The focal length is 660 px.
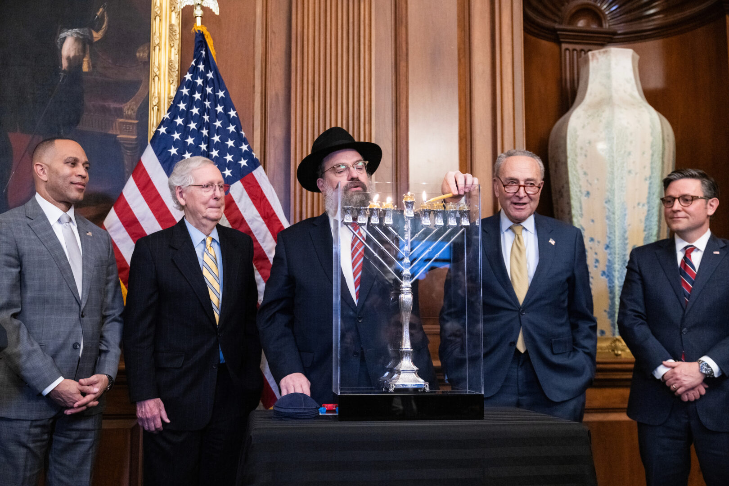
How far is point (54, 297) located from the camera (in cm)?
266

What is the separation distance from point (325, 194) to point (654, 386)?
5.57ft

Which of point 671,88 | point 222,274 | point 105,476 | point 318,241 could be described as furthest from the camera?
point 671,88

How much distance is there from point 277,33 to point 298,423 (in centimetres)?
293

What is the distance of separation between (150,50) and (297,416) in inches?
112

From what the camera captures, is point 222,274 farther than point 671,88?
No

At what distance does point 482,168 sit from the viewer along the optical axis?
13.1ft

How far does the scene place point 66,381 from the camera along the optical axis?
2.57 meters

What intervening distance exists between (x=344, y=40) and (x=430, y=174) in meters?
0.96

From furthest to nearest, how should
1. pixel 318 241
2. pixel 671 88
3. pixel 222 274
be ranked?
1. pixel 671 88
2. pixel 222 274
3. pixel 318 241

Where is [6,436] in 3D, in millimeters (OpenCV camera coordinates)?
(-1371, 740, 2547)

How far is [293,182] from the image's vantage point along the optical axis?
387 cm

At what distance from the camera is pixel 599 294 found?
4074 millimetres

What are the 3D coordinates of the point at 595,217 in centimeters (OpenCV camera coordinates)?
(140, -15, 404)

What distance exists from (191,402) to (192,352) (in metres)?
0.20

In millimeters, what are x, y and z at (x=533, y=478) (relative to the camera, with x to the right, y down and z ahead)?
(417, 582, 1644)

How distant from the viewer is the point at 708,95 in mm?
4586

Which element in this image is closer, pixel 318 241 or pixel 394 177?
pixel 318 241

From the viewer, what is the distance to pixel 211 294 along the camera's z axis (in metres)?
2.85

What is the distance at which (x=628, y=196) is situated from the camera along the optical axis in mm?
4012

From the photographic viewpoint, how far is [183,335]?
9.05 ft

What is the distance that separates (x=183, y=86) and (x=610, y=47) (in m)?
2.91

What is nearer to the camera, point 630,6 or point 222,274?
point 222,274
